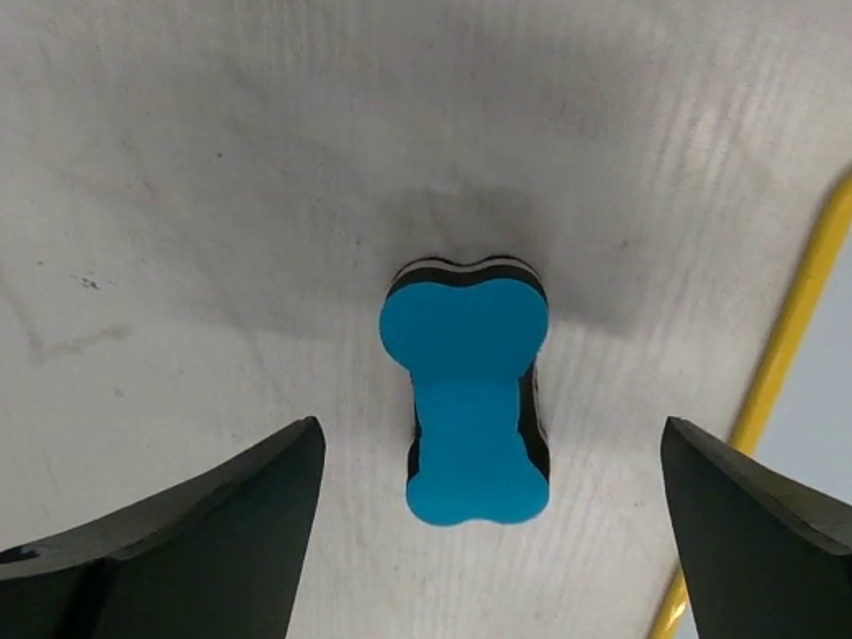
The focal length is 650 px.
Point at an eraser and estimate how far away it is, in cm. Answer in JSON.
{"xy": [467, 398], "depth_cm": 16.0}
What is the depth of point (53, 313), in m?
0.175
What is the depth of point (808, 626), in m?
0.081
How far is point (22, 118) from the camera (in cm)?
15.2
